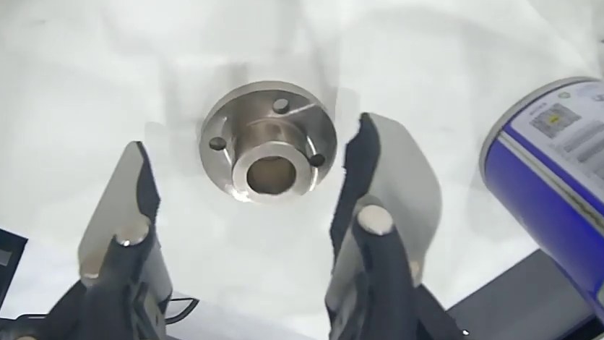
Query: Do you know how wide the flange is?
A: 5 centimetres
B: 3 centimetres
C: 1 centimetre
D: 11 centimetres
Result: A
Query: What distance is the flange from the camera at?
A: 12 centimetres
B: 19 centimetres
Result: A
